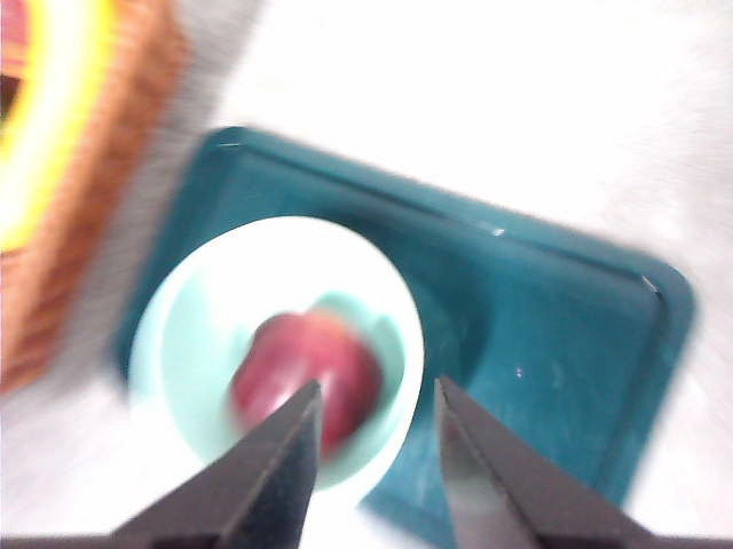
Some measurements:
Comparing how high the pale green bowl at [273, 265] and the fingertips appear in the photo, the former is higher.
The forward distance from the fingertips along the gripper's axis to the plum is 0.09 metres.
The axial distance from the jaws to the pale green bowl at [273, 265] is 0.13 metres.
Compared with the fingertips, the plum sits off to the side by 0.03 metres left.
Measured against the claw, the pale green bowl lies left.
